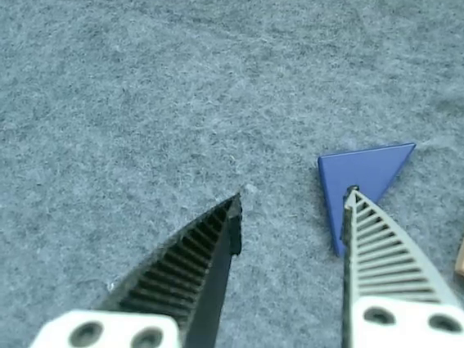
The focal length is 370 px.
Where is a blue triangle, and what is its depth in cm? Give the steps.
Location: (371, 169)
Edges: (318, 160), (377, 200)
Size in pixels = sqrt((377 - 318)^2 + (200 - 160)^2) = 71 px
Physical size ≈ 3.3 cm
Distance from the camera = focal length * physical size / size in pixels = 370 * 3.3 / 71 = 17.2 cm
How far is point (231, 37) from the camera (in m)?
0.214
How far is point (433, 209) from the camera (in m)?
0.173
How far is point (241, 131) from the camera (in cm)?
19.5
